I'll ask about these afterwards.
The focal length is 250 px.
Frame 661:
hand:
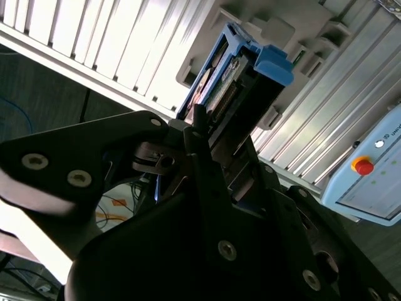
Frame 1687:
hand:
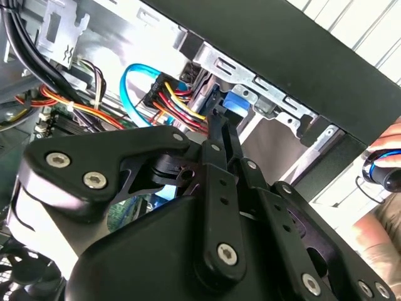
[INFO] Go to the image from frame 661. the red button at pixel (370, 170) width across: 36 mm
